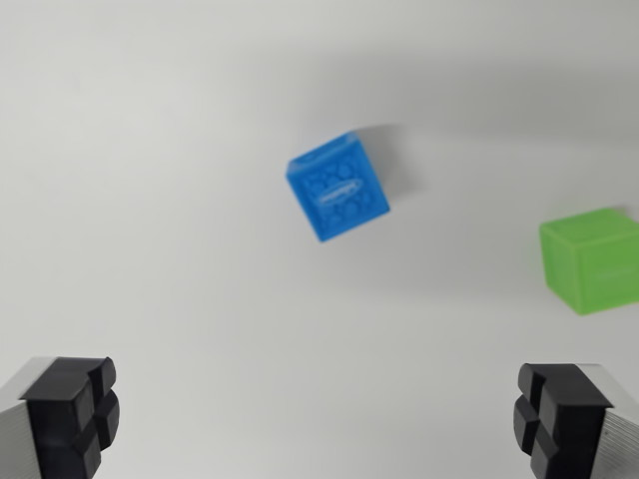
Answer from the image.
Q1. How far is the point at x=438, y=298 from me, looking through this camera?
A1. About 41.7 cm.

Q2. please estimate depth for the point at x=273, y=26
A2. About 35.1 cm.

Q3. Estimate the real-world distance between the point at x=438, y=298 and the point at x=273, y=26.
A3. About 24.4 cm.

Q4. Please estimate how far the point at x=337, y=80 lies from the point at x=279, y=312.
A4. About 18.9 cm.

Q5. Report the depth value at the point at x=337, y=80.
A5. About 36.2 cm.

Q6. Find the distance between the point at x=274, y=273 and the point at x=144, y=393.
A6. About 16.0 cm.

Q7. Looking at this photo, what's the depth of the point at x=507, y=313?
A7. About 42.2 cm.

